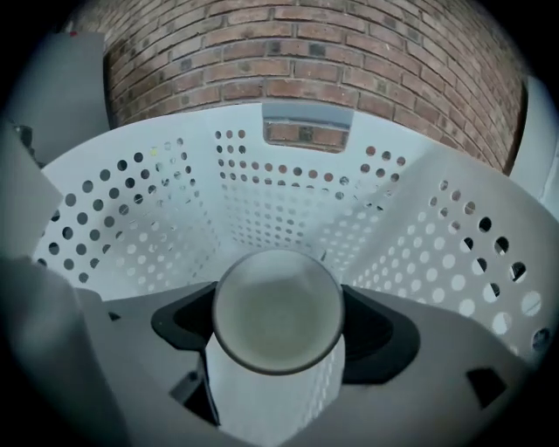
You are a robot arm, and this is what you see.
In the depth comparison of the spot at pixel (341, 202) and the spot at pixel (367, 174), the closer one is the spot at pixel (367, 174).
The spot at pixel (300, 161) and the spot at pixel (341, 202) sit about 6 centimetres from each other.
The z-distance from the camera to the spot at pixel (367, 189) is 11 centimetres.
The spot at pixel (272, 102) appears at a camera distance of 9 centimetres.
